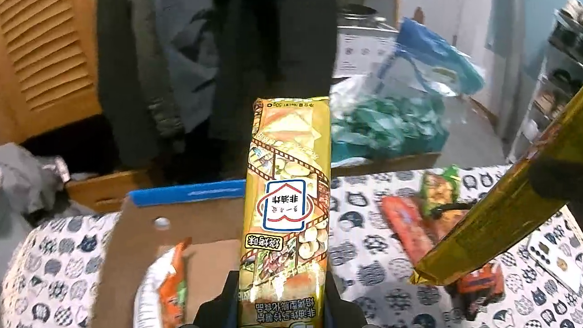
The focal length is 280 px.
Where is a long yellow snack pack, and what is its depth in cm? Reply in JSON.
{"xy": [286, 218], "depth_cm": 11.7}
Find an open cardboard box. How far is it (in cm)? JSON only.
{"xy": [121, 246], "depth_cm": 28.2}
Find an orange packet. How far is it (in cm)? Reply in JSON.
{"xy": [173, 286], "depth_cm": 29.9}
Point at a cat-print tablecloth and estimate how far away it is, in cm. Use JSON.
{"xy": [393, 300], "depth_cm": 30.9}
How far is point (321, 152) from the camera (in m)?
0.13
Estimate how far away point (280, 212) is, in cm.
11.8
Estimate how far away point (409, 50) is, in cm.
47.1
